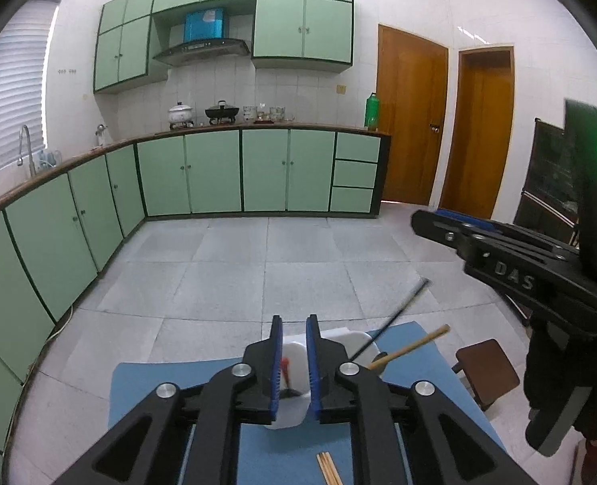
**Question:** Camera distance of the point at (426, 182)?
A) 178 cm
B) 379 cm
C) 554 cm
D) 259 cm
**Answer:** D) 259 cm

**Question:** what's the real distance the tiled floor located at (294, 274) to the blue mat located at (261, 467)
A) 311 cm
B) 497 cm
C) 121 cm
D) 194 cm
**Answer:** C) 121 cm

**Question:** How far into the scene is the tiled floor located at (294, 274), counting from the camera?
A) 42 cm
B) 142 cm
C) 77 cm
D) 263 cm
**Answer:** B) 142 cm

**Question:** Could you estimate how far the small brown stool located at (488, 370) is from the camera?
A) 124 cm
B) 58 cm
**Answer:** B) 58 cm

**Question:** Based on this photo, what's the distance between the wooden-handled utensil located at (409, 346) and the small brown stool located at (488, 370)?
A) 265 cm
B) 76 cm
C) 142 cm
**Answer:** B) 76 cm

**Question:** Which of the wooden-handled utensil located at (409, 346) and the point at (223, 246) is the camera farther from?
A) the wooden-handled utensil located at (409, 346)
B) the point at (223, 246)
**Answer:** B) the point at (223, 246)

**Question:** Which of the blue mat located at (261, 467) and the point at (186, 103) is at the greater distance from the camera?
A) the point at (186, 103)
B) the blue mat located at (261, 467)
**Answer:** A) the point at (186, 103)

